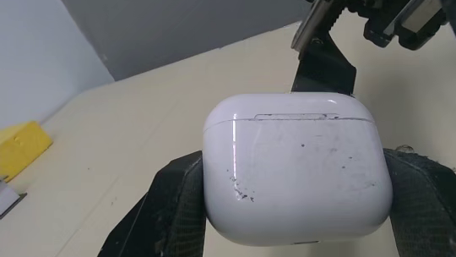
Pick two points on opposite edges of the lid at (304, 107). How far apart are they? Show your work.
True span ≈ 4.5 cm
Edge pixels: (210, 112), (363, 105)
Span in pixels = √((363 − 210)² + (112 − 105)²) = 153 px
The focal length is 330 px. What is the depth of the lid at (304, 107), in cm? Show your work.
Distance = focal length × true span ÷ span in pixels = 330 × 4.5 ÷ 153 = 9.7 cm
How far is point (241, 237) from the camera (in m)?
0.083
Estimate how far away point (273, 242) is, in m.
0.085
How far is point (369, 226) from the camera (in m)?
0.085
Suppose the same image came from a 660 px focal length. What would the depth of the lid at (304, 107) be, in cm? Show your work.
Distance = focal length × true span ÷ span in pixels = 660 × 4.5 ÷ 153 = 19.4 cm
